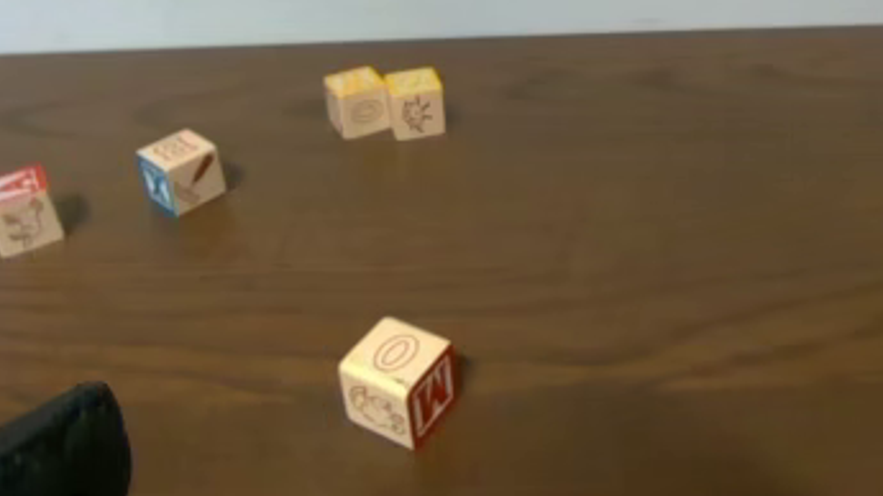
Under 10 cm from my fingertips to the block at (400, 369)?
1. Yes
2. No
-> 2.
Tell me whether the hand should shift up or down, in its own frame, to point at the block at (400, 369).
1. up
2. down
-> 2.
